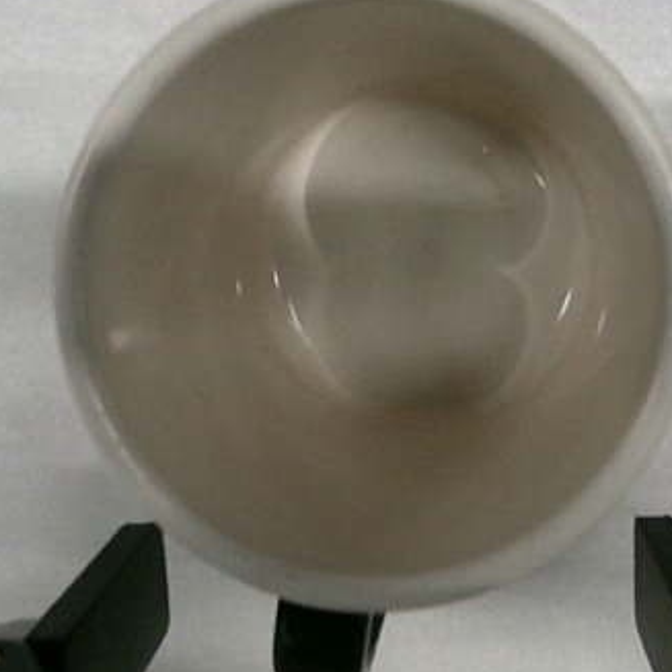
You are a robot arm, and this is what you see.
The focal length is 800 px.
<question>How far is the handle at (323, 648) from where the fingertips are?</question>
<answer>approx. 28 millimetres</answer>
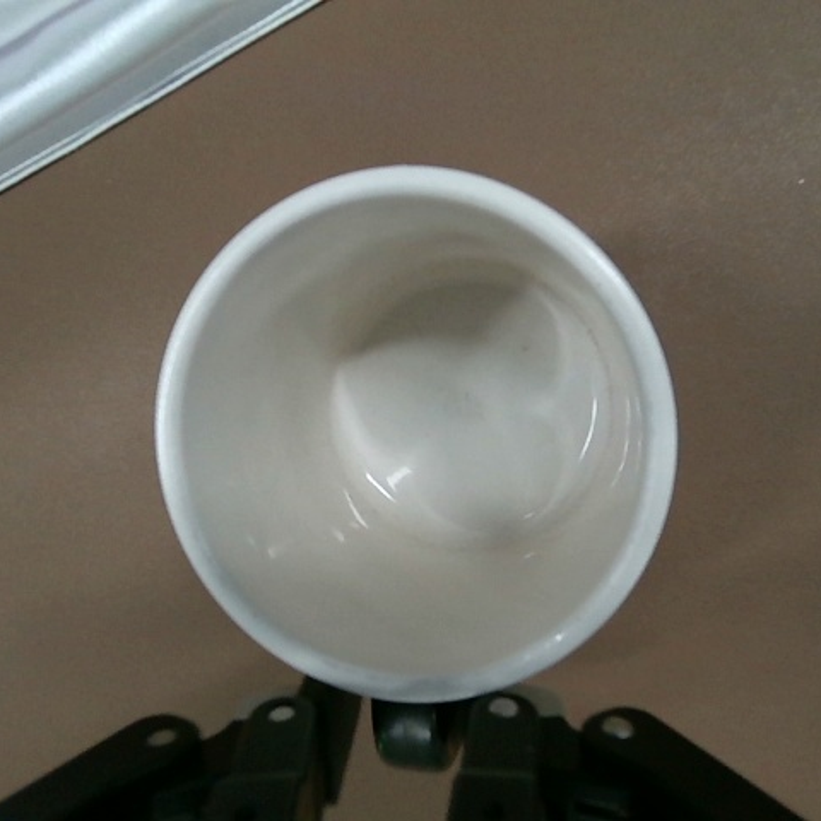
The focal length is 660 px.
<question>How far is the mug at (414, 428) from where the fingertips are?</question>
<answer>approx. 66 millimetres</answer>
